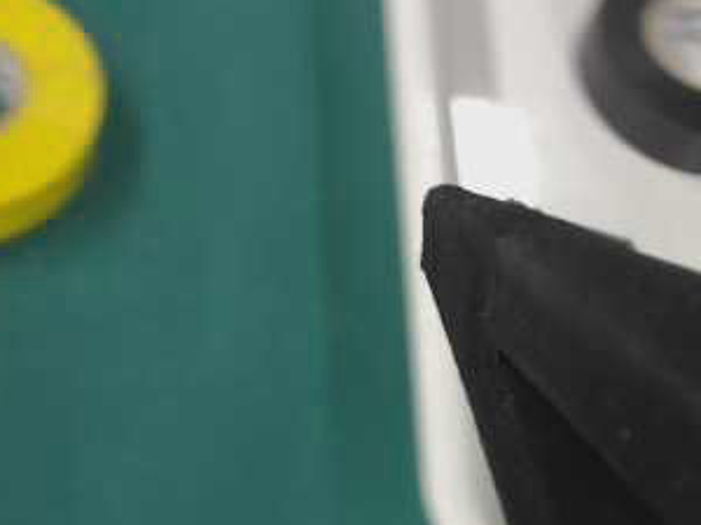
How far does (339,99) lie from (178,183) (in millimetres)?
55

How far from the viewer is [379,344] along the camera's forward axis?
387 millimetres

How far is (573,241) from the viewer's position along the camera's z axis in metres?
0.129

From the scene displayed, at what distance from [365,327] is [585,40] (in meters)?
0.113

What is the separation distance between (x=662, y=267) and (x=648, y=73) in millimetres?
311

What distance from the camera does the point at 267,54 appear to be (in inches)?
16.65

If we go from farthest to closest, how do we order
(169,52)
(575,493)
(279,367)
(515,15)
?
1. (515,15)
2. (169,52)
3. (279,367)
4. (575,493)

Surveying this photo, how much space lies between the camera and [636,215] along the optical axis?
1.396 feet

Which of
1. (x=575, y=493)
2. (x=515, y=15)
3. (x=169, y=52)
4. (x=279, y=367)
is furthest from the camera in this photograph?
(x=515, y=15)

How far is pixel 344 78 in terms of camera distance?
0.426 m

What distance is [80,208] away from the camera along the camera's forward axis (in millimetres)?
384

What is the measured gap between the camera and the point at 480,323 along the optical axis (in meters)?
0.137

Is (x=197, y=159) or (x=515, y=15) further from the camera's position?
(x=515, y=15)

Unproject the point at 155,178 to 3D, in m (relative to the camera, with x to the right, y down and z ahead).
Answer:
(-0.051, -0.022, 0.394)

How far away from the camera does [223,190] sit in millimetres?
398

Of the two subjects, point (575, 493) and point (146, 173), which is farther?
point (146, 173)

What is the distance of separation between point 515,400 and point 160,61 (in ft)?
0.966

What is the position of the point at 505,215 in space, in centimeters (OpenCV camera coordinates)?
(1.4, -0.4, 13.6)

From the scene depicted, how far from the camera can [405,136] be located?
0.374 m

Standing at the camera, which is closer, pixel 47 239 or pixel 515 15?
pixel 47 239

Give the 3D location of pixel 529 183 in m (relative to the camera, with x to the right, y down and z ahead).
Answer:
(0.049, -0.022, 0.422)

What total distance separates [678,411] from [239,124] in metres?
0.322
